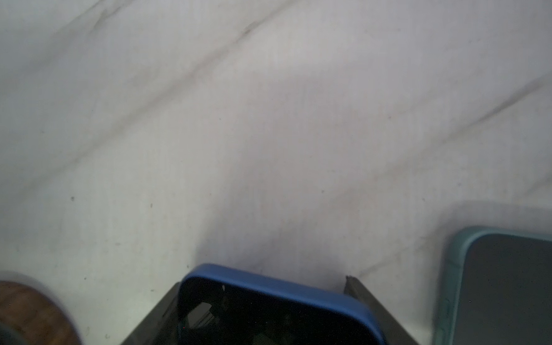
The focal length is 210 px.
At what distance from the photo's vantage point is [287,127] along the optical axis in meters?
0.098

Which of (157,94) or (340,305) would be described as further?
(157,94)

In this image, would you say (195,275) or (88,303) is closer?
(195,275)

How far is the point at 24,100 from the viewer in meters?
0.101

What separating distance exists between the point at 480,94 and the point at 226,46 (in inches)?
4.52

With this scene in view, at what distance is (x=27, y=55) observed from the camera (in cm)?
10.1

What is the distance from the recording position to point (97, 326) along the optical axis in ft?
0.336

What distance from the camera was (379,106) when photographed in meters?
0.097

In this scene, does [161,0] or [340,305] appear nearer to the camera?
[340,305]

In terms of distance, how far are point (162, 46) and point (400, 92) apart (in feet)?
0.372

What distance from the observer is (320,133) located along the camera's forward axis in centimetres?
9.8

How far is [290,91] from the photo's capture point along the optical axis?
9.8 cm

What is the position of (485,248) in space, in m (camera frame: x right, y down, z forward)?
(0.084, 0.029, 0.090)

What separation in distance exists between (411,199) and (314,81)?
0.066m

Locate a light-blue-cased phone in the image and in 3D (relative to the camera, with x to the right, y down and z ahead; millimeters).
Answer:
(503,300), at (92, 49, 91)

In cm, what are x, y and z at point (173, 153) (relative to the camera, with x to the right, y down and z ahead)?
(-5.0, -0.9, 10.0)

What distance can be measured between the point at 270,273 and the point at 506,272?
0.096 m

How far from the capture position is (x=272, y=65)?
0.321 feet
